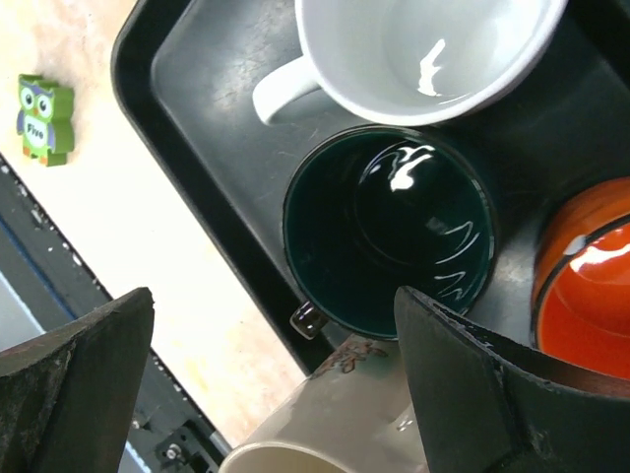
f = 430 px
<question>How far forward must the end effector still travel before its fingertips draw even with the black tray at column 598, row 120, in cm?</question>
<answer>8.5cm</answer>
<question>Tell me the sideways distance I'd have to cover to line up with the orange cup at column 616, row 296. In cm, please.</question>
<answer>16.3cm to the right</answer>
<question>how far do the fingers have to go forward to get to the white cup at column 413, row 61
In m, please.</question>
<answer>0.136m</answer>
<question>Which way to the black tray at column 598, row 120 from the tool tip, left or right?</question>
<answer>Right</answer>
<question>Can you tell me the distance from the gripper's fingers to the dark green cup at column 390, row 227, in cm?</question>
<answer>11.6cm</answer>
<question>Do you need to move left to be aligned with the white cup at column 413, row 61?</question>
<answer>No</answer>
